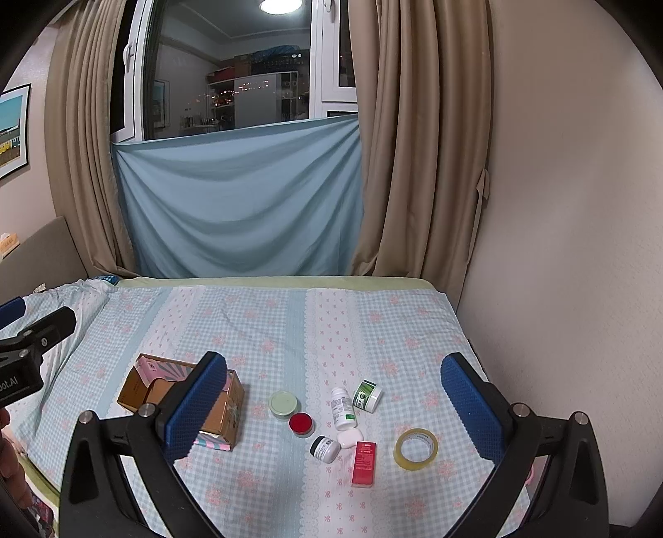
Input: For this image, determine the depth of pixel <231, 344>. Use millimeters.
Output: 694 millimeters
Input: Depth check: is pixel <487, 214> in front of pixel <184, 179> from the camera's point of view?
Output: yes
Input: Would you say pixel <308, 455> or pixel <320, 193> is farther from the camera?
Output: pixel <320, 193>
Input: How far off is pixel <434, 319> from whoever took this picture, in millimeters?
Output: 778 millimeters
Input: Estimate the camera's range to pixel <264, 254>. Use millimeters.
Output: 1153 millimeters
